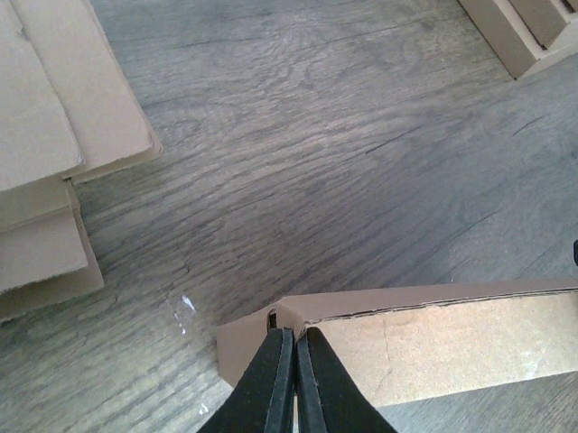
[request] How far does the camera sit from the surface at 249,313? Roughly is fine.
[reply] Approximately 23 centimetres
[request] How far is the surface at 239,303 from me, looking through this camera? Roughly is fine.
[reply] Approximately 23 centimetres
[request] How far is the surface at 266,304 away from the surface at 498,220? Roughly is fine.
[reply] Approximately 24 centimetres
[request] Figure out whether the surface at 498,220 or the surface at 104,143 is nearer the camera.
[reply] The surface at 104,143
[request] Is the camera more than 56 centimetres away from the surface at 331,37? (Y/N)
[reply] N
